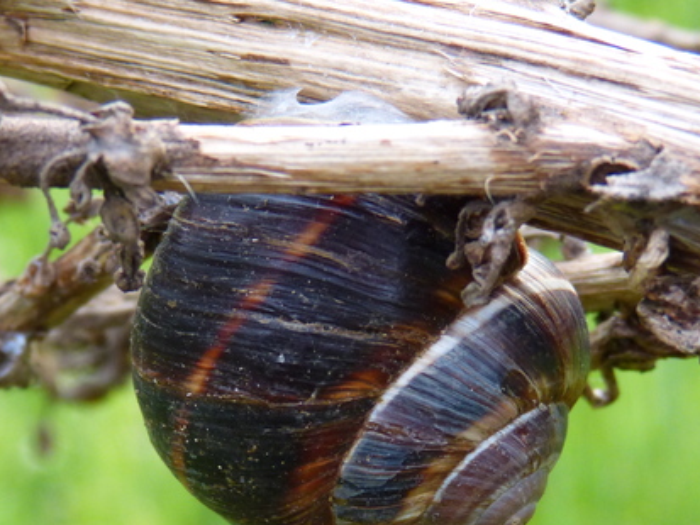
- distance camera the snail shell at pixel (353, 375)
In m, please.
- around 0.146 m
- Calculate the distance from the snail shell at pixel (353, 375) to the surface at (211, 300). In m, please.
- around 0.013 m
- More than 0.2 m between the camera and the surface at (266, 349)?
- no
